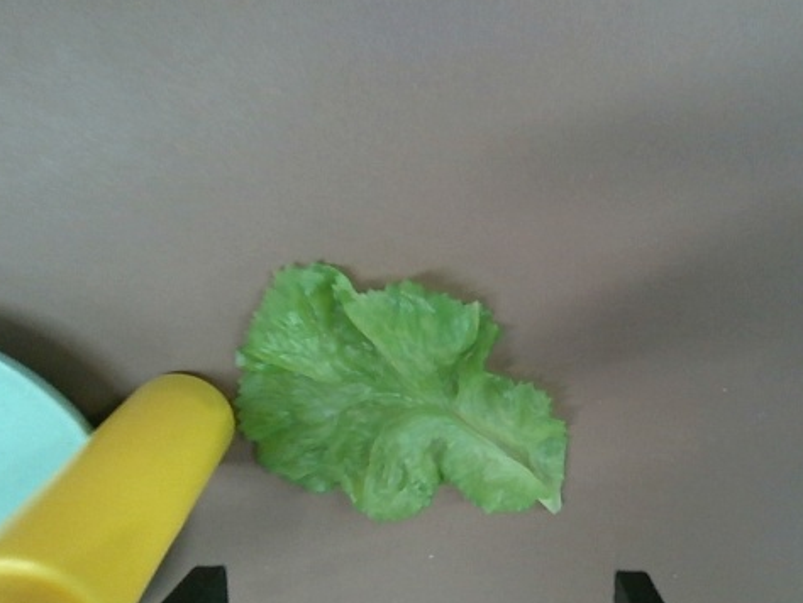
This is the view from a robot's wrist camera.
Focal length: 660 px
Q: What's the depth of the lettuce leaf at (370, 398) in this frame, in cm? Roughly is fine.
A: 30 centimeters
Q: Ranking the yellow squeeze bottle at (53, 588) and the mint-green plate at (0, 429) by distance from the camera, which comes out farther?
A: the mint-green plate
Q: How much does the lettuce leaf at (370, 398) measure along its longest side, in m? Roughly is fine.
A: 0.15 meters
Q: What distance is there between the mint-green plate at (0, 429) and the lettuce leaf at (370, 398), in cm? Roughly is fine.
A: 17 centimeters
